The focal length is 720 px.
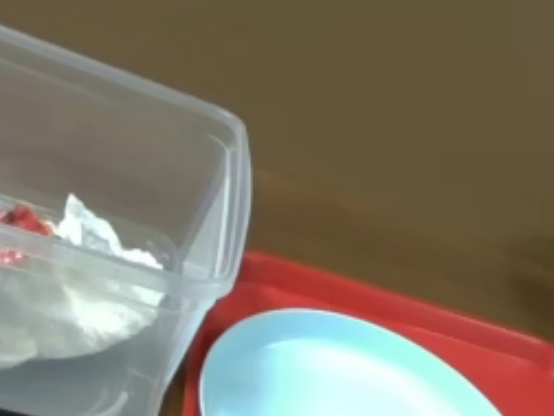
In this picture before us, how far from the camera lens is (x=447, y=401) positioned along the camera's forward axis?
15.99 inches

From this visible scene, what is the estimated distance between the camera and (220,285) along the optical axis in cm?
26.2

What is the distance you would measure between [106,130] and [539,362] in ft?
1.112

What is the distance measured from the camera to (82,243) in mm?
320

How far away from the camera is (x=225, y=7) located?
0.570 m

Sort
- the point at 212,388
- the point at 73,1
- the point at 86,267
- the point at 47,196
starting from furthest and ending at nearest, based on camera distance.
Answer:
1. the point at 73,1
2. the point at 47,196
3. the point at 212,388
4. the point at 86,267

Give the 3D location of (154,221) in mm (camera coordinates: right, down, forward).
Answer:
(-74, 9, 444)

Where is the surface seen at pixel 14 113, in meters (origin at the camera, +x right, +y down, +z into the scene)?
(-0.143, -0.051, 0.407)

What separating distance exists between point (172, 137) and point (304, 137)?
0.737 ft

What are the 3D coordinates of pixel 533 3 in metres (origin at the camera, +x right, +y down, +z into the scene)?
(0.207, -0.164, 0.574)

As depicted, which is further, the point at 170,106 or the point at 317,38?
the point at 317,38

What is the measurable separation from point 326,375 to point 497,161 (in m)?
0.321

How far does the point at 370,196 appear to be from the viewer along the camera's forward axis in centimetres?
64.7

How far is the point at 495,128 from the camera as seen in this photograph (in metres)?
0.621

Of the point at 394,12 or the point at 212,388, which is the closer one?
the point at 212,388

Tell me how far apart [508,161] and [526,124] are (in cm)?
3.7

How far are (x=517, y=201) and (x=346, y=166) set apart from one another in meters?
0.168

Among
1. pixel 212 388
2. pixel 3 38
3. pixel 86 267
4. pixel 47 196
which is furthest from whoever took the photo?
pixel 47 196

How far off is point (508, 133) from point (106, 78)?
0.372 m

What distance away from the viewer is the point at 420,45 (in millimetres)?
587

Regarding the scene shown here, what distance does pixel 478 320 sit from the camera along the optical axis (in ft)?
1.639

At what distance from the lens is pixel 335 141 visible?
0.622m
